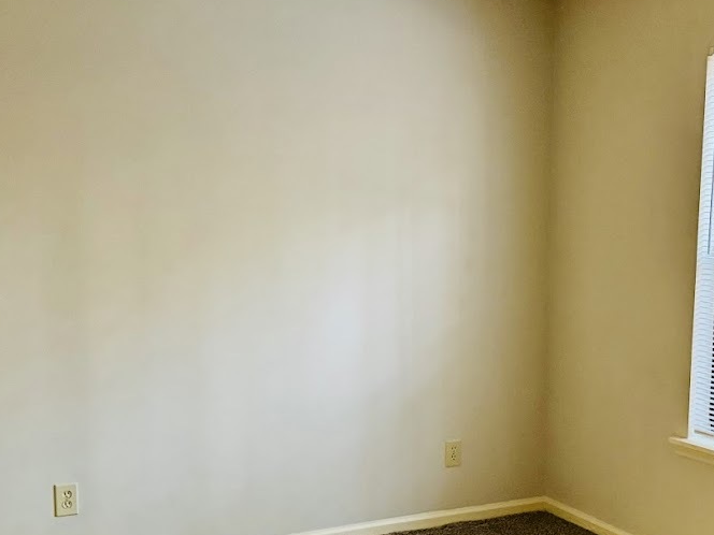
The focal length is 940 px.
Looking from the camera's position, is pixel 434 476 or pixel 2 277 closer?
pixel 2 277

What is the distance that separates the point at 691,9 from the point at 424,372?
5.87 ft

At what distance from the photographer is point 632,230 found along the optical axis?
3.70m

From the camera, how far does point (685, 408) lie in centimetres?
340

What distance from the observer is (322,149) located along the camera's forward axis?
12.5 feet

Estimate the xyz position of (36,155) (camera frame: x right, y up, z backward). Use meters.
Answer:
(-1.08, 0.37, -3.42)

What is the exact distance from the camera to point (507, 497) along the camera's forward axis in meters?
4.21

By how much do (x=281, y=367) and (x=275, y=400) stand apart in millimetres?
130

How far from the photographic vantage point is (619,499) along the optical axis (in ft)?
12.3

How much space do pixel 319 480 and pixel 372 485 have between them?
9.5 inches

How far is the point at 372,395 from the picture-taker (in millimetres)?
3932

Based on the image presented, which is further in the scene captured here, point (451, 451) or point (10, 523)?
point (451, 451)

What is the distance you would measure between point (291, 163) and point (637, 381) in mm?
1621

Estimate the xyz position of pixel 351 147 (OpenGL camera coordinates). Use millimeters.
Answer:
(-15, 475, -3869)

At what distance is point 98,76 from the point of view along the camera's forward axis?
350 cm

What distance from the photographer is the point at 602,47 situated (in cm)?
388

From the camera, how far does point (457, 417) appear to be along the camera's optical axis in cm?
409

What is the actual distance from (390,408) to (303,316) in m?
0.56

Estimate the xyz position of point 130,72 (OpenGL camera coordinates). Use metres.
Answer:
(-0.79, 0.68, -3.53)

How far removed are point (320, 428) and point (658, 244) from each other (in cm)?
154

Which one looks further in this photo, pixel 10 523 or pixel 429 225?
pixel 429 225
